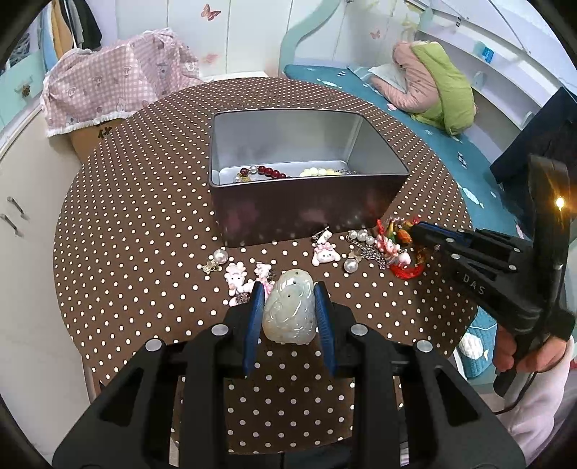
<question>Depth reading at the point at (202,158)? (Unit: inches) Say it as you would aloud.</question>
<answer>Nine inches.</answer>
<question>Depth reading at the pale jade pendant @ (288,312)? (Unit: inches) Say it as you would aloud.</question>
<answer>Four inches.</answer>
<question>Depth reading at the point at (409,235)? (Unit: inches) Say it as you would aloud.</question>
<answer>Eight inches.</answer>
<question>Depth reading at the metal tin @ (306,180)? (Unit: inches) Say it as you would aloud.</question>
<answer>Five inches.</answer>
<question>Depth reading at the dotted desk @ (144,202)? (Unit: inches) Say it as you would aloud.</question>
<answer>Seven inches.</answer>
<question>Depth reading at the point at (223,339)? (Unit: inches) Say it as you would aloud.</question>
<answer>Three inches.</answer>
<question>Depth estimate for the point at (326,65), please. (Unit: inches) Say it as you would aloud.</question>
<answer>Fifty-two inches.</answer>
